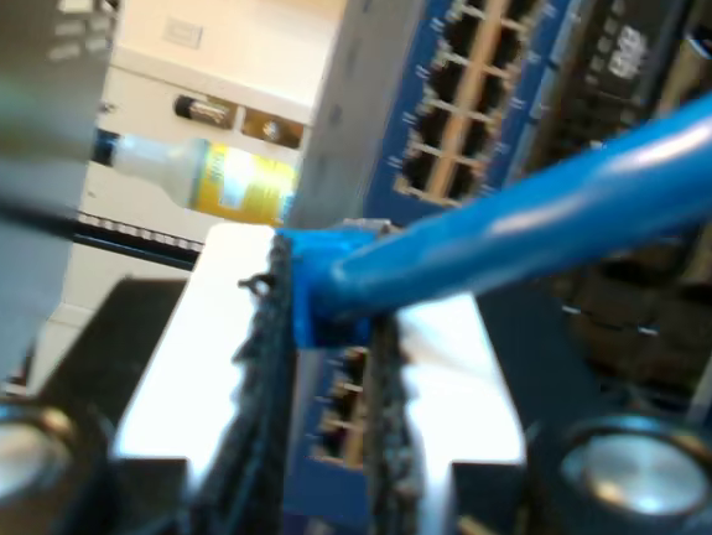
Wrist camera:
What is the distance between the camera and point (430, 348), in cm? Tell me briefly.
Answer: Its depth is about 7.9 cm.
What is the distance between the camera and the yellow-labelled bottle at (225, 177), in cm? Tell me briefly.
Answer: Its depth is about 70.4 cm.
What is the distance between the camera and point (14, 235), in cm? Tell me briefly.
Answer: Its depth is about 42.8 cm.
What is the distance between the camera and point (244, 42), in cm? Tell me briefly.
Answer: Its depth is about 256.6 cm.
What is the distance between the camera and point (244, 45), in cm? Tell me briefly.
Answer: Its depth is about 256.9 cm.
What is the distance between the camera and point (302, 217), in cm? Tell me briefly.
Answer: Its depth is about 38.2 cm.
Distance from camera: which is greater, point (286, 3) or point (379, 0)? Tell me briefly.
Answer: The more distant is point (286, 3).
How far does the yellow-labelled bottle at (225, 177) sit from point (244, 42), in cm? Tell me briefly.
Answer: Straight line: 200.0 cm.
